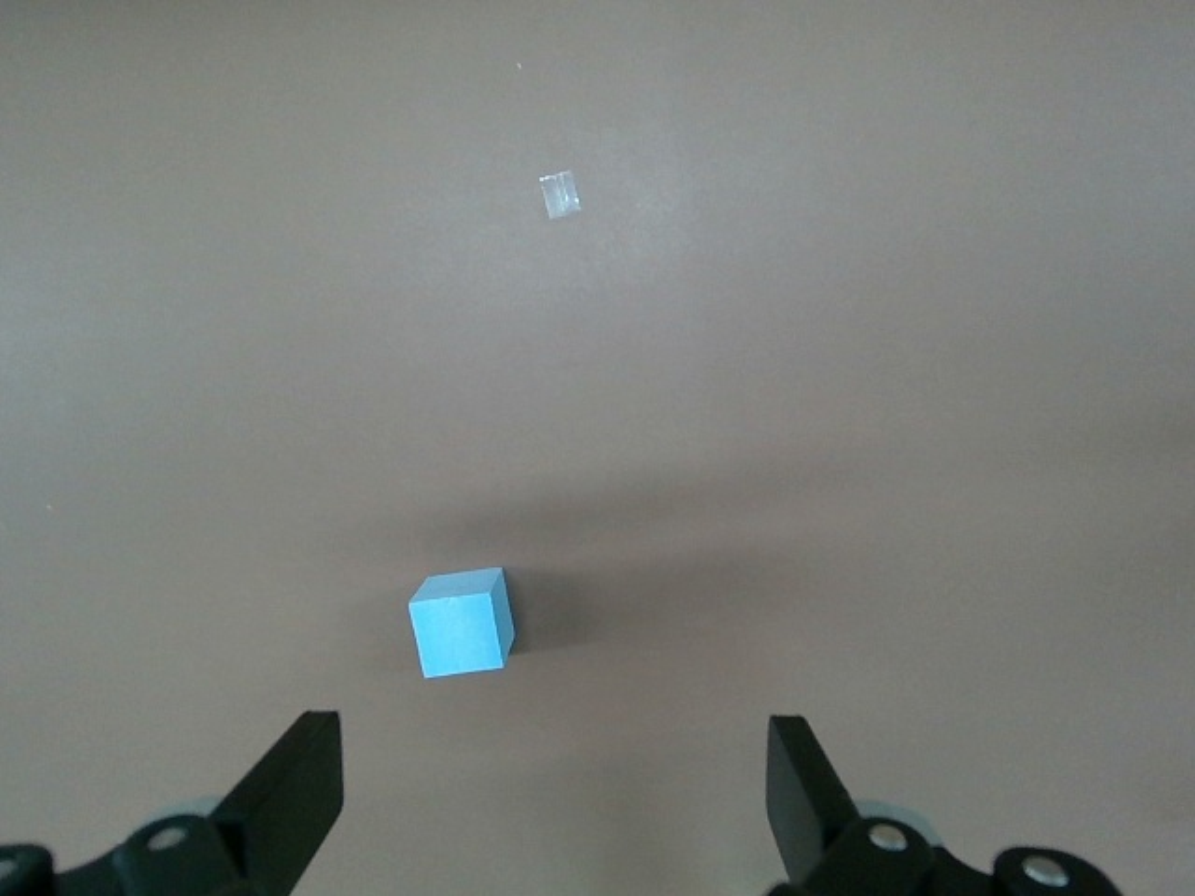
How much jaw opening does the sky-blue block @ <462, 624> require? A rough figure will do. 7 cm.
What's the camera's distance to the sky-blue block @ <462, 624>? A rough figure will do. 53 cm.
